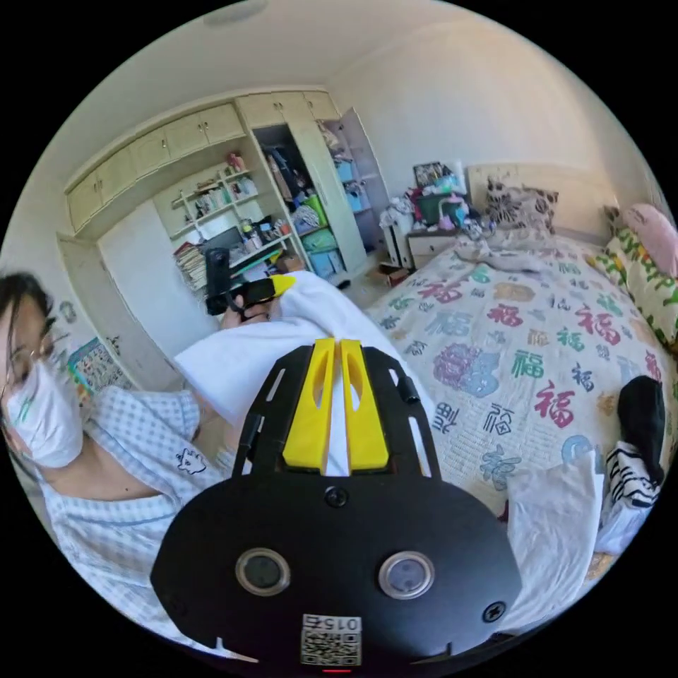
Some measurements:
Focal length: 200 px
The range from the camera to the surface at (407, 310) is 0.766 metres.
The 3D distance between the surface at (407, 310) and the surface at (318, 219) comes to 1.960 metres.
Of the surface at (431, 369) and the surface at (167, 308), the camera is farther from the surface at (167, 308).
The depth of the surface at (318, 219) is 2.088 metres.
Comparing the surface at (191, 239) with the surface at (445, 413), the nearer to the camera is the surface at (445, 413).
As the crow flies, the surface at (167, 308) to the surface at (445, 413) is 2.908 metres.
